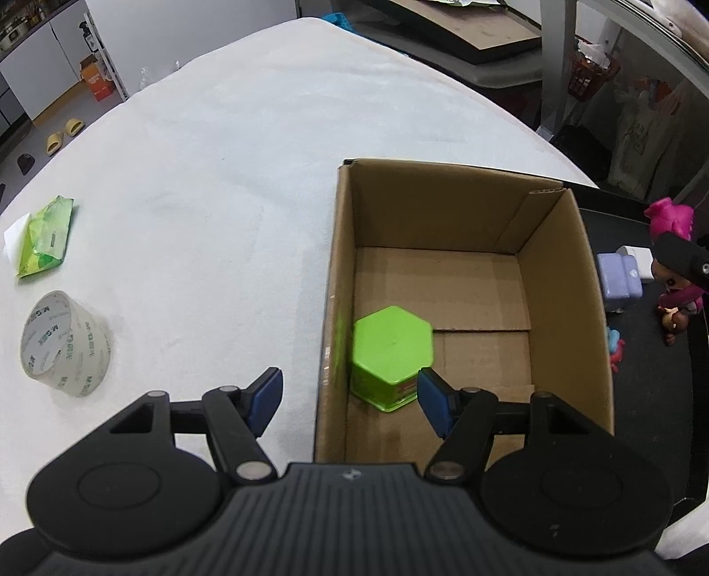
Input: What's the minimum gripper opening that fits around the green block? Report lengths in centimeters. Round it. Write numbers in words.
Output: four centimetres
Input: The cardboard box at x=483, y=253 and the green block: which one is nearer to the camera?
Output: the green block
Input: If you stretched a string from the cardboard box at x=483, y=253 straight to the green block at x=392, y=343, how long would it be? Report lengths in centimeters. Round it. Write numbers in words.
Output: thirteen centimetres
